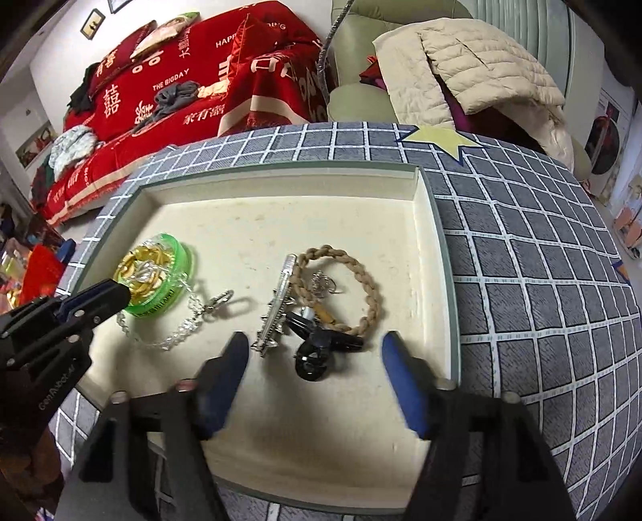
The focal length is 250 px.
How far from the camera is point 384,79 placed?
1.467ft

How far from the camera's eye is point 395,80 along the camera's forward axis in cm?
42.9

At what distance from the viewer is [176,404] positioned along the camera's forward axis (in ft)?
0.211

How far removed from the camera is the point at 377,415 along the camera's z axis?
0.357ft

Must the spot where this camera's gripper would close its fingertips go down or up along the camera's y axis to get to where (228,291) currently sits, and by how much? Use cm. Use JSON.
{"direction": "up", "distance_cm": 2.5}

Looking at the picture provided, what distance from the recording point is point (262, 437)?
0.108 meters

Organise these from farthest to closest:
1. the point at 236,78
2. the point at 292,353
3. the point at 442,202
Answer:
the point at 236,78
the point at 442,202
the point at 292,353

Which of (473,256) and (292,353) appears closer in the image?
(292,353)

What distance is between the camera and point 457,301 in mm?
138

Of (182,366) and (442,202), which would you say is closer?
(182,366)

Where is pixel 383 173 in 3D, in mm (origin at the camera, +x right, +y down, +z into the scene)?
(53, -77, 174)

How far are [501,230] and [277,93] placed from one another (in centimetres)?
75.7

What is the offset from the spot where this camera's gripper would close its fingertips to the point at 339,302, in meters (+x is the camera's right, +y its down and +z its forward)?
(0.014, -0.019, 0.018)

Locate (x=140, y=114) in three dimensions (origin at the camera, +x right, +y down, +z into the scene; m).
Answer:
(-1.155, -1.058, 1.070)

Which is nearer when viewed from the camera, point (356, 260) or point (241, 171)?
point (356, 260)

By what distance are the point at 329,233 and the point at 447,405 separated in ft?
0.460

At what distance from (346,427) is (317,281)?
86mm

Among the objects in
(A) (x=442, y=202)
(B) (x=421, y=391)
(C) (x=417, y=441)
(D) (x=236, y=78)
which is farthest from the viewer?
(D) (x=236, y=78)

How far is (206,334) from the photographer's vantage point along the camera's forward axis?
14.4cm

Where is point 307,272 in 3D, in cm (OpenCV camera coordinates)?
(-0.4, -0.1, 16.0)

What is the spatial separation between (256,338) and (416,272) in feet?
0.356

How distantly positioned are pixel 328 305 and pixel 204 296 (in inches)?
3.37

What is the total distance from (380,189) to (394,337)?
0.125m

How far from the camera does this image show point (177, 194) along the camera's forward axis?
22.3 cm

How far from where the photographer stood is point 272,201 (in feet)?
0.677

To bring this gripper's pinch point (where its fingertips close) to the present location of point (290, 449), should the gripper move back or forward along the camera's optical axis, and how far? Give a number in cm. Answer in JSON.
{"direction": "back", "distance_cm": 2.6}

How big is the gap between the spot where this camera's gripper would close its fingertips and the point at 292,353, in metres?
0.016
